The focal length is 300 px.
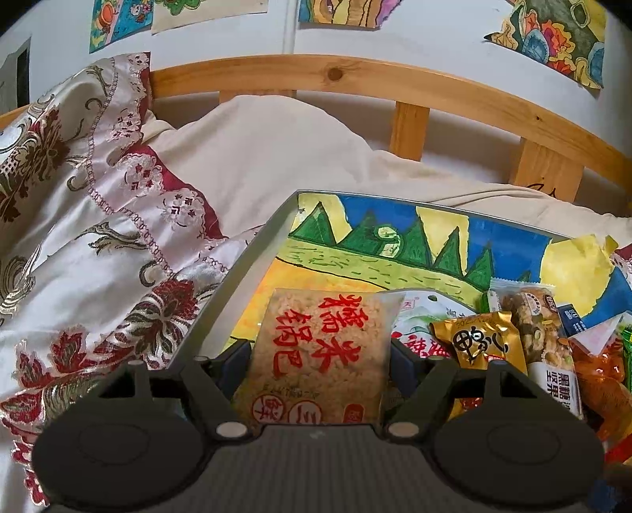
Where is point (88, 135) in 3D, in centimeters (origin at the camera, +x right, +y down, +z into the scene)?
(-29.5, -17.8, 25.6)

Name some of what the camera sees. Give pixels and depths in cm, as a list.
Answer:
- floral red-and-white quilt [90,221]: 20.8 cm
- shallow grey tray [252,253]: 22.4 cm
- cream pillow [284,145]: 31.4 cm
- rice cracker packet [319,351]: 13.8 cm

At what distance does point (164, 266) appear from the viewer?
234 mm

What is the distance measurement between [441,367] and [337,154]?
0.279 meters

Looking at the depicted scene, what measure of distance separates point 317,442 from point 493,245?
26.5cm

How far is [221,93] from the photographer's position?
14.45 inches

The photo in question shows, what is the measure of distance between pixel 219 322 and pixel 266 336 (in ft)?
0.179

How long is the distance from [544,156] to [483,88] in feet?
0.431

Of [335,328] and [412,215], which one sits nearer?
[335,328]

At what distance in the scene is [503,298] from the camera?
0.189 meters

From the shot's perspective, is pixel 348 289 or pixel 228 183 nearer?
pixel 348 289

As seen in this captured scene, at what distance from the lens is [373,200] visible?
277 mm

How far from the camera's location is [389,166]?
32.2cm

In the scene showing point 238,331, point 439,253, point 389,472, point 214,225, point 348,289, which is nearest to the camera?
point 389,472

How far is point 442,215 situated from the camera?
26.5 centimetres

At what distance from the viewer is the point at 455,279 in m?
0.232

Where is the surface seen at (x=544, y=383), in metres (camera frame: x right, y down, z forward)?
(0.129, 0.062, 0.122)

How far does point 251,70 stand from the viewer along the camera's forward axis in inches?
13.38
